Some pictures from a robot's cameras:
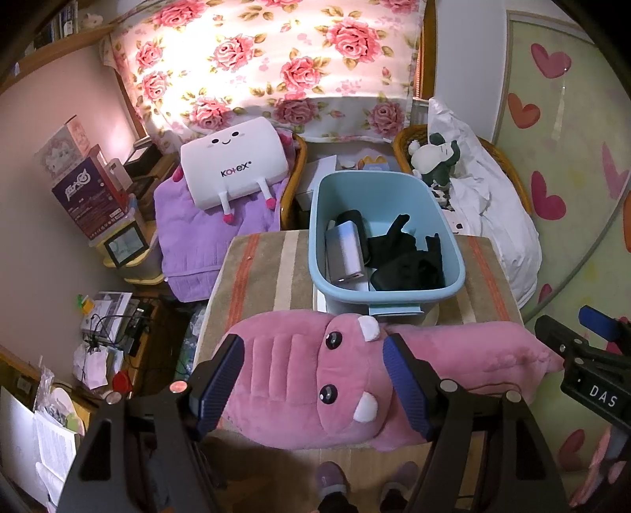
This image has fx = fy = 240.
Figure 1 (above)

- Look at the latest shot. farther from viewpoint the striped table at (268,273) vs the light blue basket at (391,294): the striped table
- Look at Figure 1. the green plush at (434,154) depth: 29.8 inches
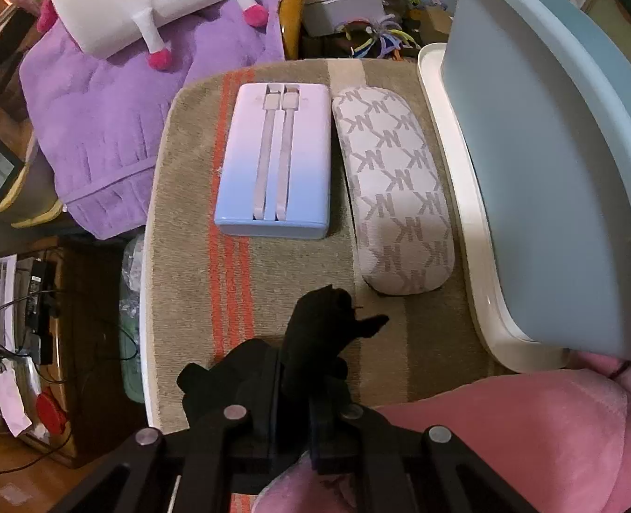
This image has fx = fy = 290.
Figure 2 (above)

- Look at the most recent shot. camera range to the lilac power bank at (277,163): 6.9 inches
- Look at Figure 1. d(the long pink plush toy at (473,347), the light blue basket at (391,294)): 5.6 inches
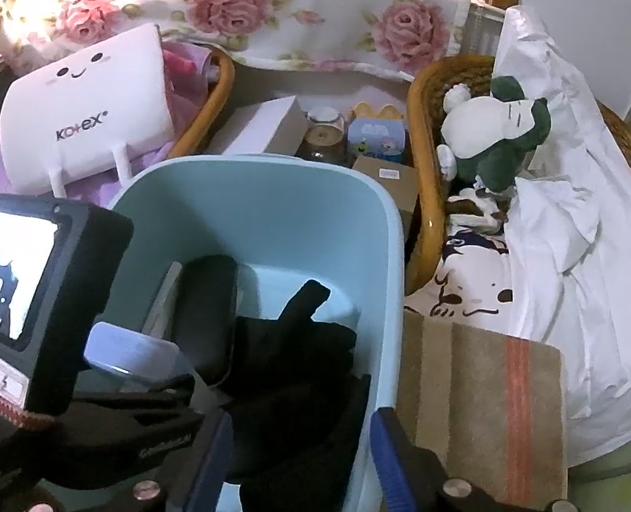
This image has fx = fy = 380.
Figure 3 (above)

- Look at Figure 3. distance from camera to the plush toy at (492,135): 22.6 inches
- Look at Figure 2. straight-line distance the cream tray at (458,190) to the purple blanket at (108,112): 20.5 inches
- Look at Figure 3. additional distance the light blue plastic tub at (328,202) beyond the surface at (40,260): 9.8 inches
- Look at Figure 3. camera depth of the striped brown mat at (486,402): 13.6 inches
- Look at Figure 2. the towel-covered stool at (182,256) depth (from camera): 7.5 inches
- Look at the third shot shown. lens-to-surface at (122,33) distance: 24.2 inches
